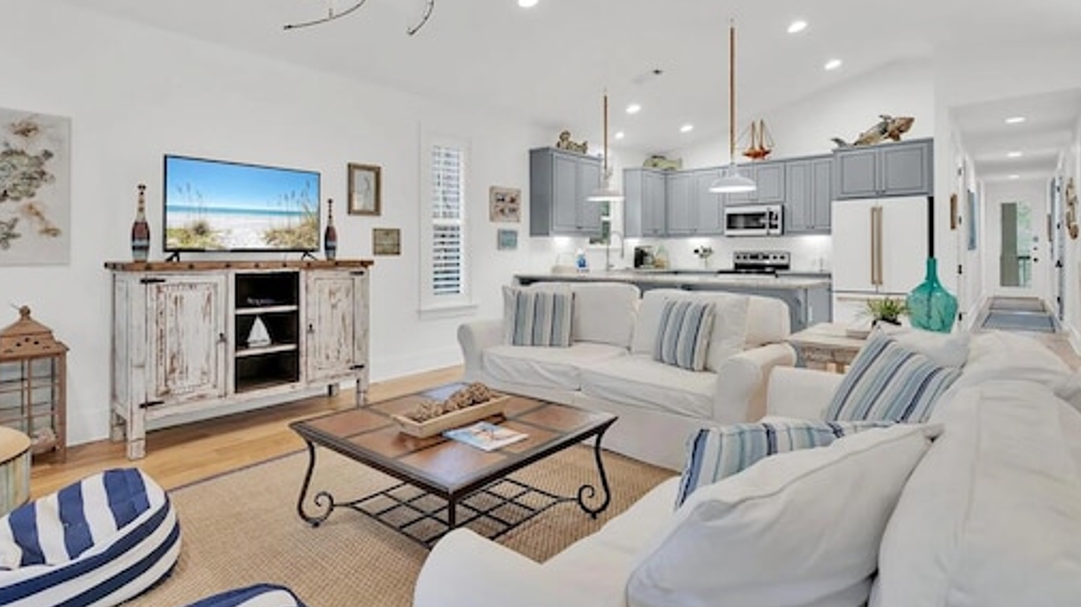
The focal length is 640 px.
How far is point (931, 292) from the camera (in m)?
2.984
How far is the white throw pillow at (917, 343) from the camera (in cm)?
198.9
